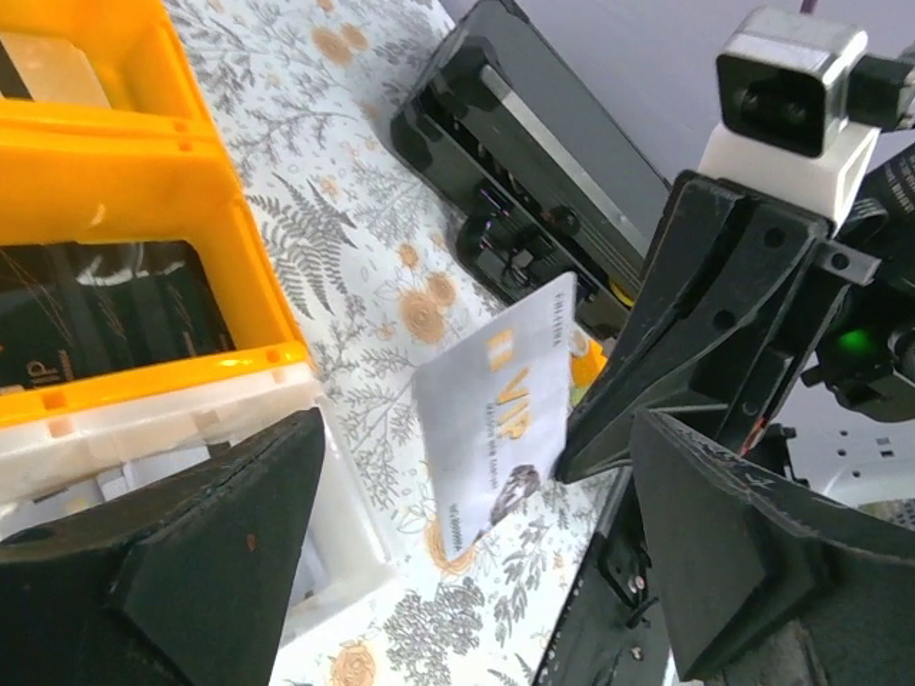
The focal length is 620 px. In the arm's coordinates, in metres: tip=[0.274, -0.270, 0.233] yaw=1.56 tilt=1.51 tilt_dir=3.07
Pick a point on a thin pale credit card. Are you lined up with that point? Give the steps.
Thin pale credit card: at (492, 389)
Spot straight below the gripper: (443, 445)
Error right in the picture ≈ 0.006 m
Error up in the picture ≈ 0.014 m
Picture right, in the arm's axes = (cos(yaw), sin(yaw)) = (cos(1.56), sin(1.56)) = (0.011, 1.000)
Picture up, in the arm's axes = (-sin(yaw), cos(yaw)) = (-1.000, 0.011)
Move = error right * picture right + error up * picture up = 0.006 * (0.011, 1.000) + 0.014 * (-1.000, 0.011) = (-0.014, 0.006) m
Target = tip + move = (0.274, -0.270) + (-0.014, 0.006) = (0.260, -0.264) m
Length of the move = sqrt((-0.014)^2 + 0.006^2) = 0.015 m
Lined up (within 0.02 m)? 0.015 < 0.02, so yes
